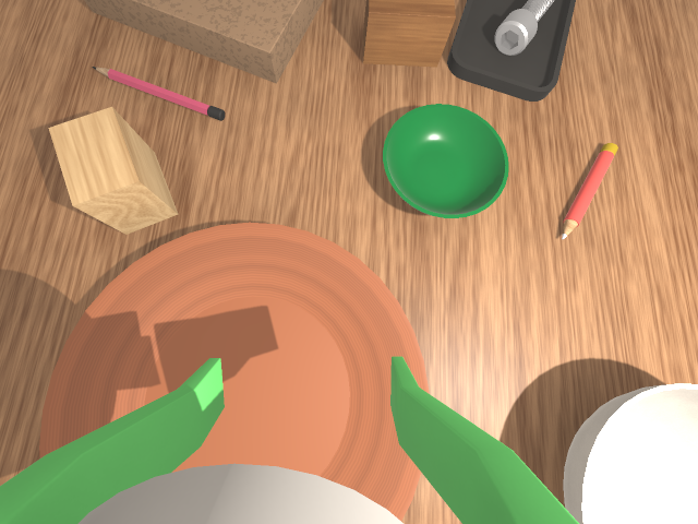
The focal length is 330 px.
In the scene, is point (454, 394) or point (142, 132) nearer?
point (454, 394)

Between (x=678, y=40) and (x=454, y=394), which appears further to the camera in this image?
(x=678, y=40)

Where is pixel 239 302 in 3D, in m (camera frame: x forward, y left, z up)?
(0.250, 0.082, -0.031)

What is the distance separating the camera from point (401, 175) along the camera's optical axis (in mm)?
280

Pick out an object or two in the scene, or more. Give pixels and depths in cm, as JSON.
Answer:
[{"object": "pencil", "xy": [164, 93], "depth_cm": 28.5}, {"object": "bolt", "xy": [520, 26], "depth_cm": 29.1}, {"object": "marker", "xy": [589, 188], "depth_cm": 28.0}, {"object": "block", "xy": [111, 171], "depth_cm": 21.5}, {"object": "bowl", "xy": [445, 161], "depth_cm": 28.8}, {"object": "plate", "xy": [272, 344], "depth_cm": 24.4}]

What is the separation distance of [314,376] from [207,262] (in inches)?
4.50

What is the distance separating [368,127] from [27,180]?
0.28 metres

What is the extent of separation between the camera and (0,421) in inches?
8.95

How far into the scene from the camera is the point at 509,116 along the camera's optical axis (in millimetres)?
307

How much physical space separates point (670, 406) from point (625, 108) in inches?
10.35

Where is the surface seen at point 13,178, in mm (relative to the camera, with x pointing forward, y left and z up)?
(269, 271, 68)

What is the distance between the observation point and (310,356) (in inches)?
9.59

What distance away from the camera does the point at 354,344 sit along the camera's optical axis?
0.24 m

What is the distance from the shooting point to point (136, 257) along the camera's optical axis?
0.850 ft

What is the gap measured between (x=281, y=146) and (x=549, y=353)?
0.898 feet

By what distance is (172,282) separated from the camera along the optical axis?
0.24 meters

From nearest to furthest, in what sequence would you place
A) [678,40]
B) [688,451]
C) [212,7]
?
[688,451] → [212,7] → [678,40]

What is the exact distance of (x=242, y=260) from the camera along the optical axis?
249 millimetres
